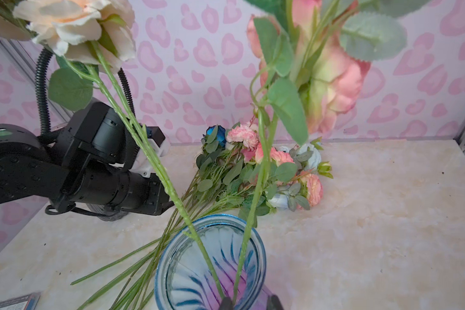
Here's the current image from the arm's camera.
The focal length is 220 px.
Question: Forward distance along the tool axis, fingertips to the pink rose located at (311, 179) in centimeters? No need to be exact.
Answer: 33 centimeters

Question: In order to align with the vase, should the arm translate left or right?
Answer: left

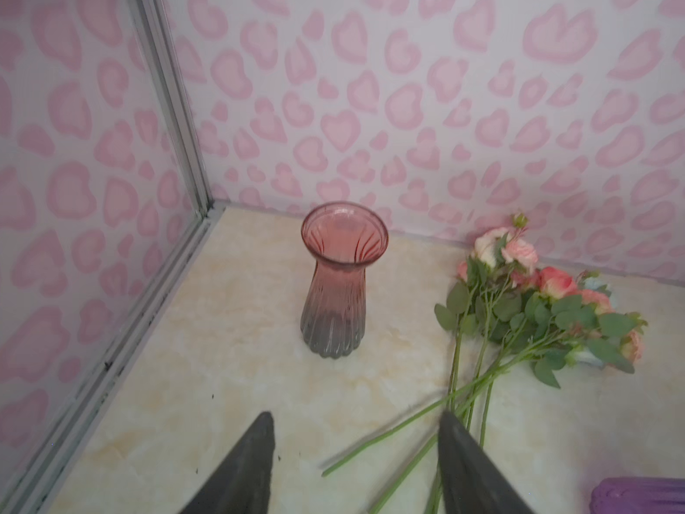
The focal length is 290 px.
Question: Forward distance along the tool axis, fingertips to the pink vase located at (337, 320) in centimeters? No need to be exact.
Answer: 26 centimeters

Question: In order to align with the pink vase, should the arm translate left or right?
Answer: left

